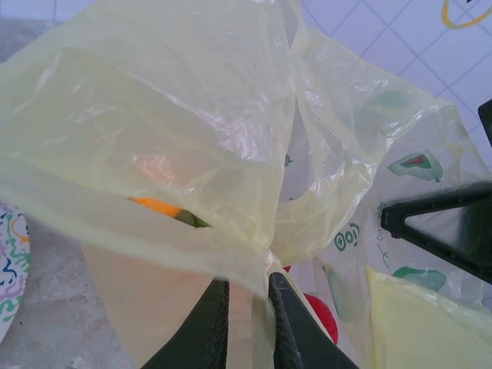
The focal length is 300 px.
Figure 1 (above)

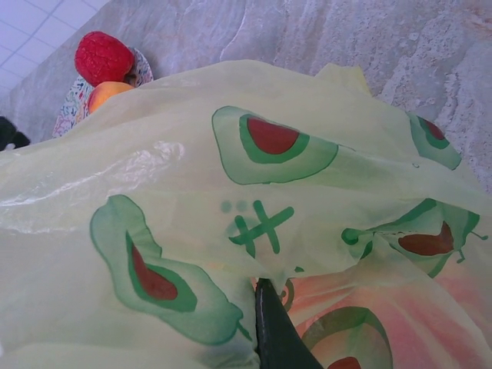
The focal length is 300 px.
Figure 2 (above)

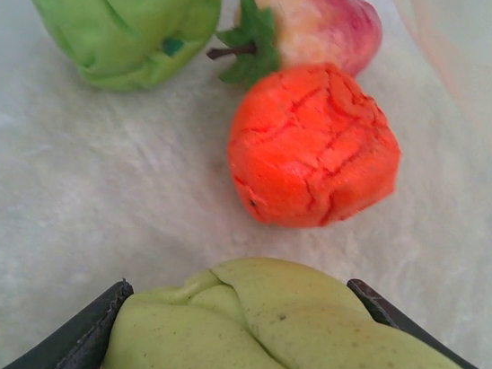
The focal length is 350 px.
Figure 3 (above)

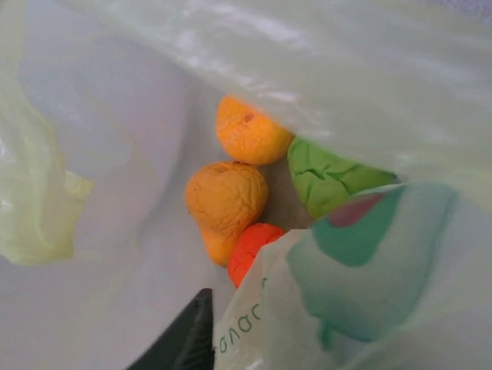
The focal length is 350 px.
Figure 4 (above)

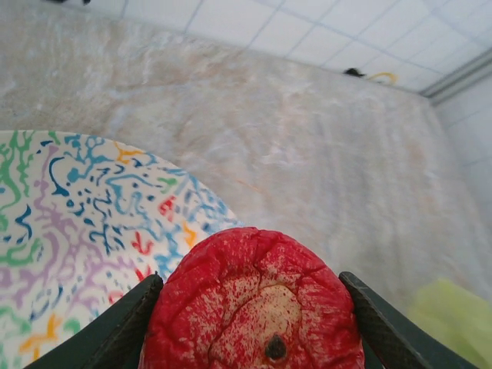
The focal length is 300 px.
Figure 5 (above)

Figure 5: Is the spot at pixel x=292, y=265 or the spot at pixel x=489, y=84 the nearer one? The spot at pixel x=292, y=265
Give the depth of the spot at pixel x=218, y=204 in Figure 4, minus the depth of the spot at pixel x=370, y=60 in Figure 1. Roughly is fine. -29 centimeters
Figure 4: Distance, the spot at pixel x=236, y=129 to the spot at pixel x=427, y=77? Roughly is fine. Approx. 15 centimeters
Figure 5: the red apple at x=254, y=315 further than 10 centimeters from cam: No
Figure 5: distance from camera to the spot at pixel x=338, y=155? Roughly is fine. Approx. 33 centimeters
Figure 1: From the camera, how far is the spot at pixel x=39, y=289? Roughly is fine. Approx. 23 centimeters
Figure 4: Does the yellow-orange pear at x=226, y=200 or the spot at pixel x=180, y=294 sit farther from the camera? The spot at pixel x=180, y=294
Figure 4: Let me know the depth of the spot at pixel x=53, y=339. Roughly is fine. Approx. 40 centimeters
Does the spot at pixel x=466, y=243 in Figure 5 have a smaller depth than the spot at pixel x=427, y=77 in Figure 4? No
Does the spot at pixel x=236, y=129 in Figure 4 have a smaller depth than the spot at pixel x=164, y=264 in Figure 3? No
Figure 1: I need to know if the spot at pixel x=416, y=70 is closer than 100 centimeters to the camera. Yes
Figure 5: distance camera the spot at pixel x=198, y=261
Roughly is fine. Approx. 8 centimeters
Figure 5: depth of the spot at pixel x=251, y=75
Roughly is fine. Approx. 30 centimeters
